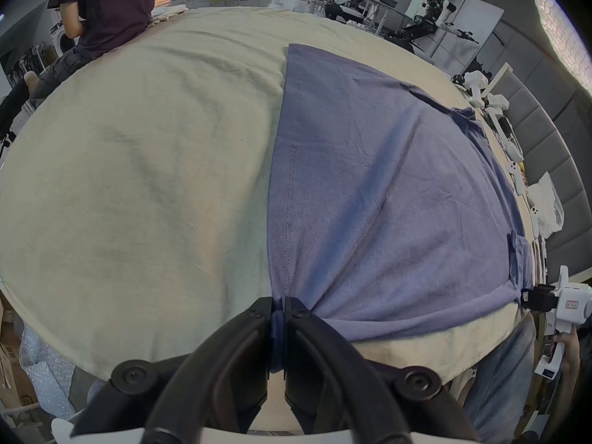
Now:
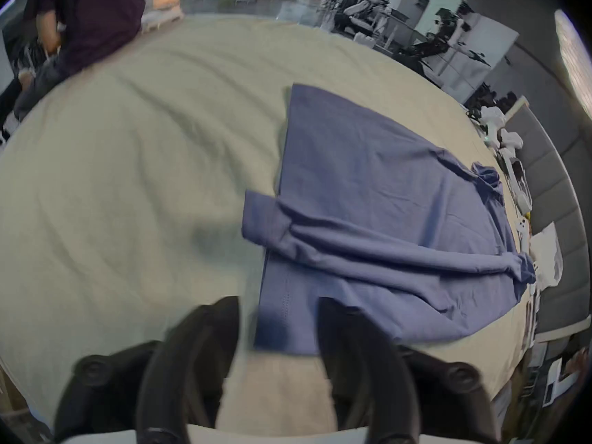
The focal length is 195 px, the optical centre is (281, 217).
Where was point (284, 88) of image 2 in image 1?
[282, 47]
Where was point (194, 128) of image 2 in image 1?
[223, 64]
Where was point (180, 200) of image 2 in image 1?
[219, 92]
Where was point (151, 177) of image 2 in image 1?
[196, 84]
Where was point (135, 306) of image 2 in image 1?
[180, 144]
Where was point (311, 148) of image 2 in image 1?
[305, 72]
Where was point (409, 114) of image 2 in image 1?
[385, 66]
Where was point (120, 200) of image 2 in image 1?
[172, 96]
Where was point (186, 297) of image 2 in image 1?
[224, 132]
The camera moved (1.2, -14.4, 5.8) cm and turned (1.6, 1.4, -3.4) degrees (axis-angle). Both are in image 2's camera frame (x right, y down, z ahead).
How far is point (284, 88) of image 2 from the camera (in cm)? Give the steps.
In image 1: (282, 47)
Lens distortion: too large to triangulate
Depth ≈ 24.5 cm
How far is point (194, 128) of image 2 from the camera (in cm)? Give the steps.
In image 1: (223, 64)
Lens distortion: too large to triangulate
Depth ≈ 18.6 cm
